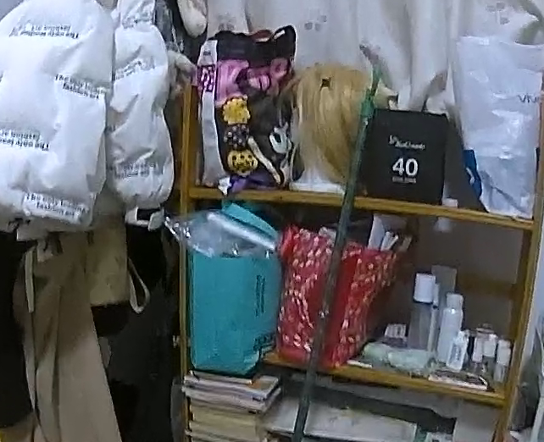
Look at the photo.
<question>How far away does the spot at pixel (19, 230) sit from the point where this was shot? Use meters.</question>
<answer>0.945 m</answer>
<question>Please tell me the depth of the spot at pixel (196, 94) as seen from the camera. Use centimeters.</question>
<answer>104.2 cm</answer>
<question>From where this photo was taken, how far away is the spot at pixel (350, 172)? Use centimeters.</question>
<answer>92.9 cm</answer>
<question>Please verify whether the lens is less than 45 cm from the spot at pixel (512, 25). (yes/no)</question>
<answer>no</answer>
